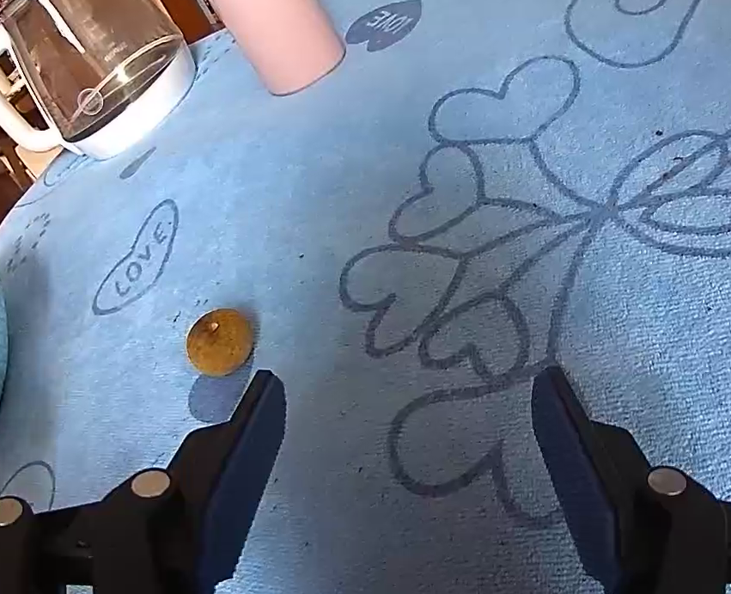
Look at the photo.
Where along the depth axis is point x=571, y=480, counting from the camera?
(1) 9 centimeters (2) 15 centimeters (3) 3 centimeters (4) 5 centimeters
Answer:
1
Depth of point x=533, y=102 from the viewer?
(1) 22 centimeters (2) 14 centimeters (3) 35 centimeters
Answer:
1
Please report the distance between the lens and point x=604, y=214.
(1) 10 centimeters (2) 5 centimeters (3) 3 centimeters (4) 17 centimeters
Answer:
4
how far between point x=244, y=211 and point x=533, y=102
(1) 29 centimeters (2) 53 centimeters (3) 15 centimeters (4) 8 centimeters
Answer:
3
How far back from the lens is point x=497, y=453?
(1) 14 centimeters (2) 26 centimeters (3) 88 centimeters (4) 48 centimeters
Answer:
1
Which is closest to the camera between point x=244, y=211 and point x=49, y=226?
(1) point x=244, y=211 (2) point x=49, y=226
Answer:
1
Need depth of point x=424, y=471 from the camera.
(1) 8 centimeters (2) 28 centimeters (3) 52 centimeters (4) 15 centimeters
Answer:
4
